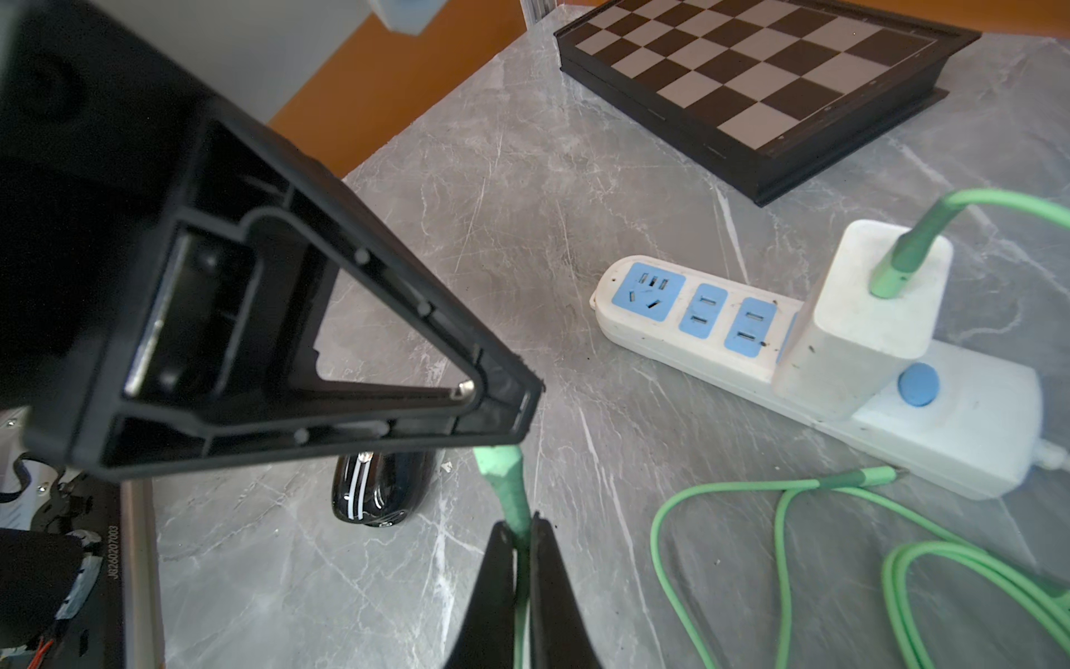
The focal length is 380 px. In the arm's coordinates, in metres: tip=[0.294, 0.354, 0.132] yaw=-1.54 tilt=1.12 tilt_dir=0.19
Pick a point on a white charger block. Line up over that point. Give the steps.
White charger block: pixel (856, 338)
Going straight down, the gripper lands at: (595, 579)
Error right in the image: about 0.108 m
Error up in the image: about 0.059 m
Image right, in the arm's axes = (cos(yaw), sin(yaw)) = (cos(-1.54), sin(-1.54)) = (0.031, -1.000)
Image up, in the arm's axes = (-sin(yaw), cos(yaw)) = (1.000, 0.031)
Move = error right * image right + error up * image up = 0.108 * (0.031, -1.000) + 0.059 * (1.000, 0.031) = (0.062, -0.106) m
Goal = tip + move = (0.294, 0.354) + (0.062, -0.106) = (0.356, 0.248) m
Length of the move = sqrt(0.062^2 + (-0.106)^2) = 0.123 m
Lined up to begin with (within 0.02 m)? 0.123 >= 0.02, so no
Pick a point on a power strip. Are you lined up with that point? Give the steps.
Power strip: pixel (711, 326)
Going straight down, the gripper lands at: (595, 579)
Error right in the image: about 0.078 m
Error up in the image: about 0.107 m
Image right, in the arm's axes = (cos(yaw), sin(yaw)) = (cos(-1.54), sin(-1.54)) = (0.031, -1.000)
Image up, in the arm's axes = (-sin(yaw), cos(yaw)) = (1.000, 0.031)
Move = error right * image right + error up * image up = 0.078 * (0.031, -1.000) + 0.107 * (1.000, 0.031) = (0.109, -0.075) m
Goal = tip + move = (0.294, 0.354) + (0.109, -0.075) = (0.403, 0.279) m
Length of the move = sqrt(0.109^2 + (-0.075)^2) = 0.132 m
Lined up (within 0.02 m)? 0.132 >= 0.02, so no
